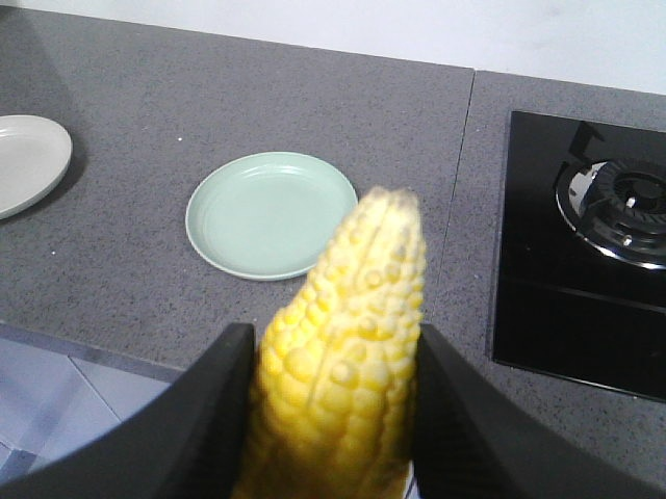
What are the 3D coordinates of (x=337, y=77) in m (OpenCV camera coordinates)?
(0.007, -0.246, 0.827)

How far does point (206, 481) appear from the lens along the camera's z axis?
0.07 m

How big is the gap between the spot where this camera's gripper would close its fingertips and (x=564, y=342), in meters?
0.45

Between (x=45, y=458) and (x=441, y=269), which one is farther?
(x=45, y=458)

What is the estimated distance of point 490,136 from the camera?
28.50 inches

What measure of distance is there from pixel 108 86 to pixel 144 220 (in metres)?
0.31

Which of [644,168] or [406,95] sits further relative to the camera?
[406,95]

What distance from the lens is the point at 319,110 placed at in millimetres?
768

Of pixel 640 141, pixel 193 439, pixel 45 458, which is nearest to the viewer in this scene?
pixel 193 439

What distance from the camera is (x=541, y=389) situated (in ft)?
1.57

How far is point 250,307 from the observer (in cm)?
54.0

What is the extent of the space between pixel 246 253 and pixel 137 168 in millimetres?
221

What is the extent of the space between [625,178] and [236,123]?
0.51 meters

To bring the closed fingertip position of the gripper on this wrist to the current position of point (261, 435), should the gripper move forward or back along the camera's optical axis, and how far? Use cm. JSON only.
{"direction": "back", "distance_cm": 1.8}

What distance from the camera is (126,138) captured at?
2.391ft

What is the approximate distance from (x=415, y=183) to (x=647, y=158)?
0.997 feet

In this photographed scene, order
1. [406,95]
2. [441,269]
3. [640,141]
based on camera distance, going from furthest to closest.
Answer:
[406,95]
[640,141]
[441,269]

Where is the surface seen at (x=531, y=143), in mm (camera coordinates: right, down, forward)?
(268, -118, 704)

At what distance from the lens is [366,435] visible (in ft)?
0.33

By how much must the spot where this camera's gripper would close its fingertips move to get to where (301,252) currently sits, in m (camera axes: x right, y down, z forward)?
(-0.036, -0.006, 0.460)

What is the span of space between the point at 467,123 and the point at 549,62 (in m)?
0.18

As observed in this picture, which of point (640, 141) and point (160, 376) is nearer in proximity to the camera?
point (160, 376)

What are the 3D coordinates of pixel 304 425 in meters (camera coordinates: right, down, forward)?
(-0.005, 0.037, 0.098)

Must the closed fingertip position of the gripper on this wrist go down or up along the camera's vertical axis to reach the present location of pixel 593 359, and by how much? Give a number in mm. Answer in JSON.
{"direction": "down", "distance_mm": 92}

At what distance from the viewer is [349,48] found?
2.866ft

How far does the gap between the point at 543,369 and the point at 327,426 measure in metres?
0.45

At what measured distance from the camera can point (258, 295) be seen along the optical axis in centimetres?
55.0
